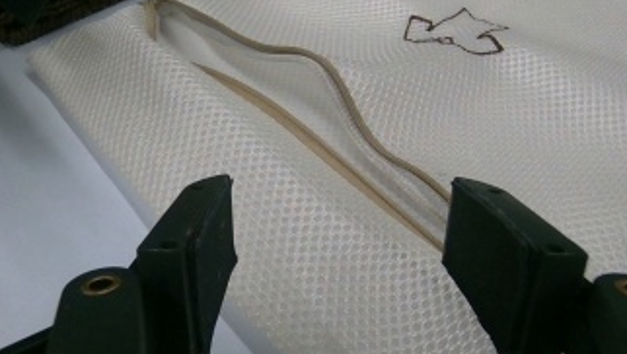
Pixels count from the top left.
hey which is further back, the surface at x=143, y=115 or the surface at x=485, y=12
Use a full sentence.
Checking the surface at x=143, y=115 against the surface at x=485, y=12, the farther from the camera turns out to be the surface at x=485, y=12.
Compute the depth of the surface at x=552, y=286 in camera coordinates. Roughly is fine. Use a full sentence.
The camera is separated from the surface at x=552, y=286 by 7 centimetres.
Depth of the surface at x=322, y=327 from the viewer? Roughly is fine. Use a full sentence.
The z-distance from the camera to the surface at x=322, y=327 is 15 centimetres.
